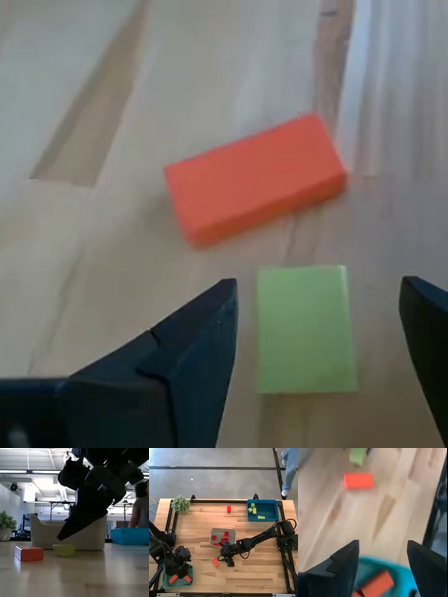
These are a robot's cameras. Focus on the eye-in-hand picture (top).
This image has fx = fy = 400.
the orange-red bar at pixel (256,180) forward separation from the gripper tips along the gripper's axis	4 cm
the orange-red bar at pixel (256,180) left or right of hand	Left
